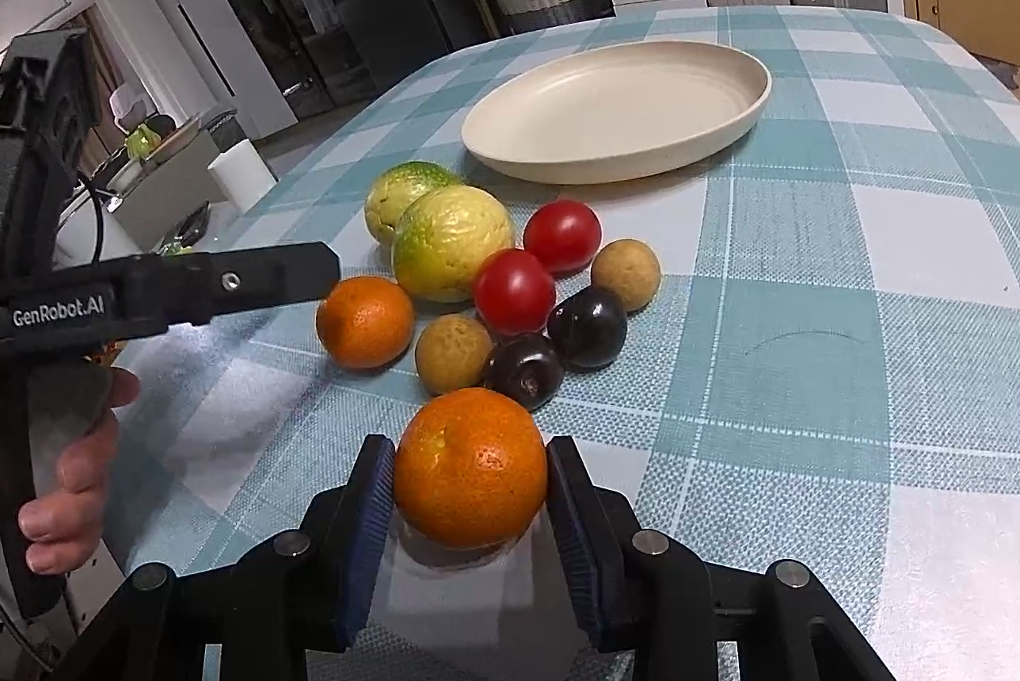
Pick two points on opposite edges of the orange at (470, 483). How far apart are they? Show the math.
True span ≈ 3.8 cm
Endpoints: (470, 388), (470, 547)
Apparent span = 547 - 388 = 159 px
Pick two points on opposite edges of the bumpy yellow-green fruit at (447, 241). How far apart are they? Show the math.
True span ≈ 4.8 cm
Endpoints: (406, 289), (488, 194)
Apparent span = √((488 - 406)² + (289 - 194)²) = 125 px
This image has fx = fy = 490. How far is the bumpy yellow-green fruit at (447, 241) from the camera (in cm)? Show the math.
Depth = focal length × true span / apparent span = 490 × 4.8 / 125 = 18.8 cm
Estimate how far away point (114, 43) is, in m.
2.311
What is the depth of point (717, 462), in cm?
11.2
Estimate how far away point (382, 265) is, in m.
0.239
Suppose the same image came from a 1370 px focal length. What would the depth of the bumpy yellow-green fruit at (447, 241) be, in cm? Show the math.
Depth = focal length × true span / apparent span = 1370 × 4.8 / 125 = 52.6 cm
